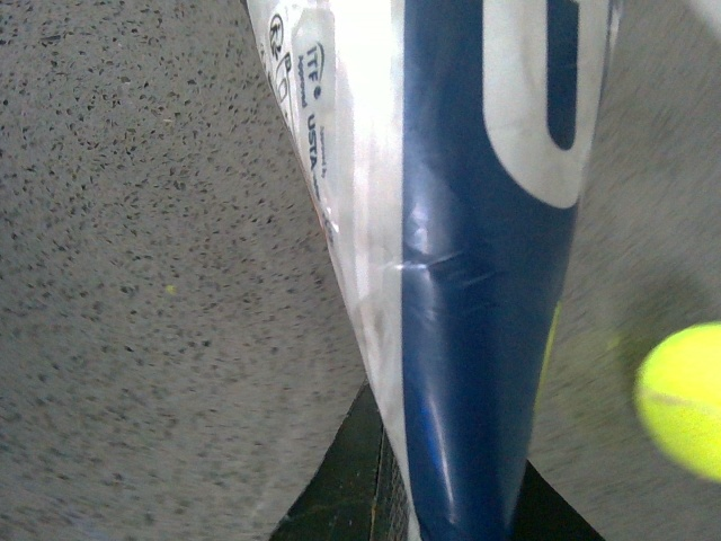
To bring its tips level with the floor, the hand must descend nine centimetres.
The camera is nineteen centimetres above the floor.
